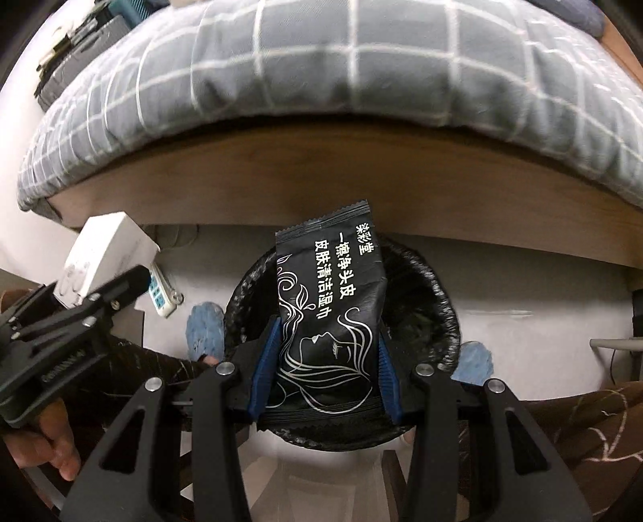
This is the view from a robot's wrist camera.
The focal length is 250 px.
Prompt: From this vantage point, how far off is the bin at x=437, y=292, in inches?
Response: Maybe 10.6 in.

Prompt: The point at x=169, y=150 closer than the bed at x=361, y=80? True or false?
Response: false

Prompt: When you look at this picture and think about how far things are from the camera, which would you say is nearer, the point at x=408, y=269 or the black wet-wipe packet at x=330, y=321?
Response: The black wet-wipe packet at x=330, y=321 is in front.

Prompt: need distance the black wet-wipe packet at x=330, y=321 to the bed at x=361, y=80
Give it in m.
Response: Around 0.114 m, point to point.

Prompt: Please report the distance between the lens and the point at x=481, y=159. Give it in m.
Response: Close to 0.146 m.

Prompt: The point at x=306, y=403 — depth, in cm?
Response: About 8.9 cm from the camera.

